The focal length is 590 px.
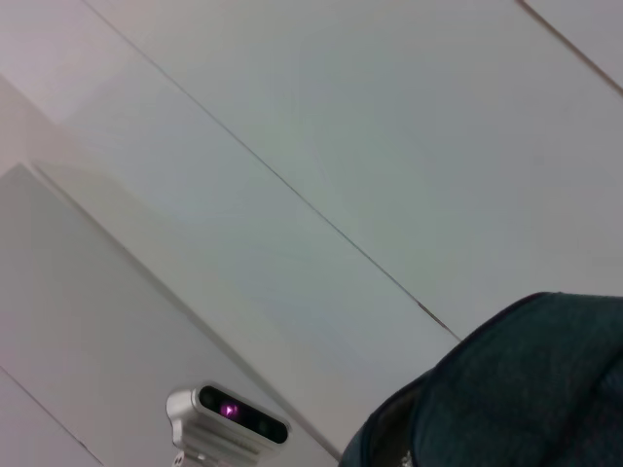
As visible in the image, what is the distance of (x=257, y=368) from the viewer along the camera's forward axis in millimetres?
1369

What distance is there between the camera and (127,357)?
1.396 metres

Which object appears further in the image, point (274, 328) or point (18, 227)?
point (18, 227)

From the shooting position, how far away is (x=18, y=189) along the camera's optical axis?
1440mm

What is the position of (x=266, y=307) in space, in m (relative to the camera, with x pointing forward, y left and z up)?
(1.024, 0.091, -0.125)

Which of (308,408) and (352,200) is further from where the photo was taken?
(308,408)

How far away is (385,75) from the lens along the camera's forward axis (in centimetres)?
50.4

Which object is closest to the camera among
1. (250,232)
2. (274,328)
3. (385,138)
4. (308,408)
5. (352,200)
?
(385,138)

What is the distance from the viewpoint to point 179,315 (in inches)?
56.22

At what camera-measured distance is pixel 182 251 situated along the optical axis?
1.109m

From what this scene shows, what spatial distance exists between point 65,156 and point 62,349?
1.554ft

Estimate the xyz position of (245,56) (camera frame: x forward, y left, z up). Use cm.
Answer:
(60.1, 7.4, 18.2)

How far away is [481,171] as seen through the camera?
51.0cm

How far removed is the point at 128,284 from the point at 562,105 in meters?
1.203

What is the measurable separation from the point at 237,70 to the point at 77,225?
0.966m

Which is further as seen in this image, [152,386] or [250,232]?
[152,386]

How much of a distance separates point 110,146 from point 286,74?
1.600ft

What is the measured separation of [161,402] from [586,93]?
4.023 ft

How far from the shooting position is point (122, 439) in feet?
4.469

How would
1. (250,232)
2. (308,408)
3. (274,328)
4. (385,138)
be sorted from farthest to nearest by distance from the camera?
(308,408)
(274,328)
(250,232)
(385,138)

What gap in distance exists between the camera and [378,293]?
2.455 ft

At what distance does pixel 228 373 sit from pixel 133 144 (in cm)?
70.3

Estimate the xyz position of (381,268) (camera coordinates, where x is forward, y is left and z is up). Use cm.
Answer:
(70.4, -7.5, -3.8)
